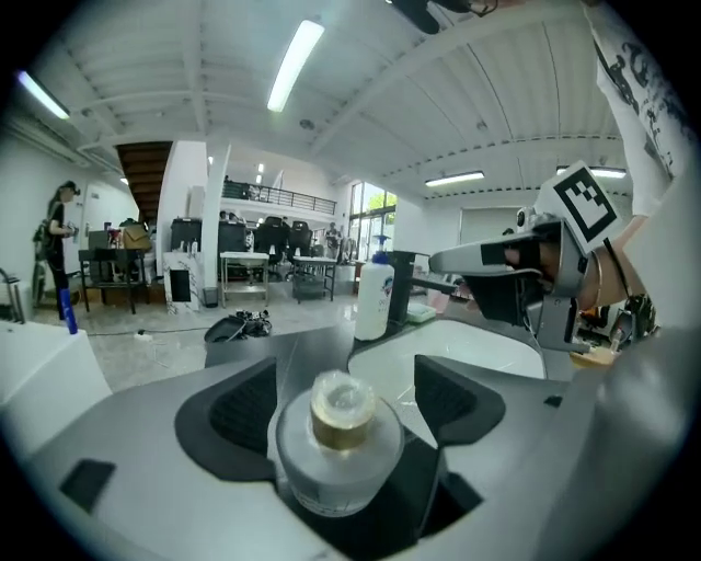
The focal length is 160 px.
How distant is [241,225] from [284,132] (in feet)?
6.18

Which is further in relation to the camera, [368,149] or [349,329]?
[368,149]

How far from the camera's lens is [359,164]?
3567mm

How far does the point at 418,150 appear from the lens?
264.9 centimetres

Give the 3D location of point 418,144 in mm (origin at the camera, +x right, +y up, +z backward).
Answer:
(1285, 2496, -2445)

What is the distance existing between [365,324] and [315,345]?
4.33 inches

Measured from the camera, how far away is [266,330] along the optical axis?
1834 millimetres

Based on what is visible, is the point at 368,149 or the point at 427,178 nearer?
the point at 368,149

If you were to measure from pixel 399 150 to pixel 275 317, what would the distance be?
150.63 inches

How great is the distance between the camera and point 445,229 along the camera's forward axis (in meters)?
4.98

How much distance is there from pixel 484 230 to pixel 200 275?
6849 millimetres

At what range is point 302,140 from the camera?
2.60 meters

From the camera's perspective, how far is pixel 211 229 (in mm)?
2154

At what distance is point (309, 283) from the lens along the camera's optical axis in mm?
3552

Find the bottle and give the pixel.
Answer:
(337,438)

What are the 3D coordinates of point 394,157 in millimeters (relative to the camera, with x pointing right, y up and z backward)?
(975, 2619, -3048)

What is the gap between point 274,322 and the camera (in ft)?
7.12

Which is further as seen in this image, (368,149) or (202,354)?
(368,149)
